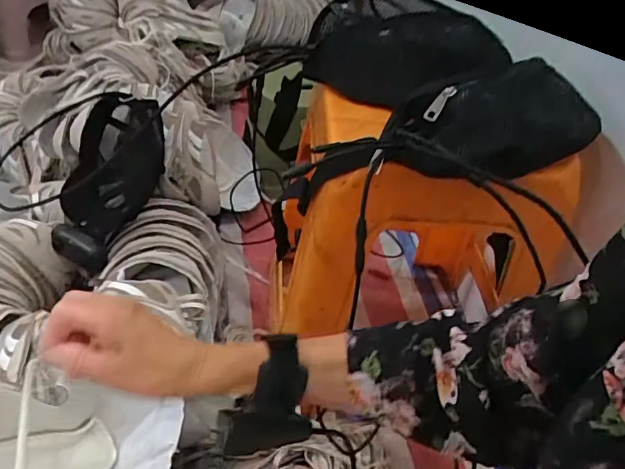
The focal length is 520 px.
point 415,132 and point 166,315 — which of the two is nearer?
point 415,132

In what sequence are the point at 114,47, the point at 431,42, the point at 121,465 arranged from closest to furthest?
the point at 121,465 → the point at 431,42 → the point at 114,47

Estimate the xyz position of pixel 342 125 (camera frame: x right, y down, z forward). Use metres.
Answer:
(0.033, -0.120, 0.571)

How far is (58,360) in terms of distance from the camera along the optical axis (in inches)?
13.67

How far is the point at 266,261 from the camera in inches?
41.22

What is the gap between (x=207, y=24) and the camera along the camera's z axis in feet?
3.88

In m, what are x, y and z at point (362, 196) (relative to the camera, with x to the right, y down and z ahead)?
(0.052, -0.039, 0.542)

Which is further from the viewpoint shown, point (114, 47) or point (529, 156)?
point (114, 47)

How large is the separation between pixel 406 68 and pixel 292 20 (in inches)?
52.80

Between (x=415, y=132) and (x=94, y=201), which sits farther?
(x=94, y=201)

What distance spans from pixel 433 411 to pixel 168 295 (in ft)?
1.45

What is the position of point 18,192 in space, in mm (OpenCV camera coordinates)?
(-508, -72, 888)

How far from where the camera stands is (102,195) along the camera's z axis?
2.953ft

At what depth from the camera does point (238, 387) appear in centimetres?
36.7

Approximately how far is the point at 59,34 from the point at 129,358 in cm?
113.0

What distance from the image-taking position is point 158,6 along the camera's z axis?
1.08 meters

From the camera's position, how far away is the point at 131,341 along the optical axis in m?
0.34

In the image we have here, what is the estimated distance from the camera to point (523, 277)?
2.046 ft

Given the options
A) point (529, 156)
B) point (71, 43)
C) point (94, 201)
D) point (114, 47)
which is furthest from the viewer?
point (71, 43)

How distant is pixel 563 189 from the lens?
56.7 centimetres

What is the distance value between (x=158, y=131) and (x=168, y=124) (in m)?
0.13

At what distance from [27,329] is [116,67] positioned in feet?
1.63

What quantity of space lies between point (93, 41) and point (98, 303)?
995mm
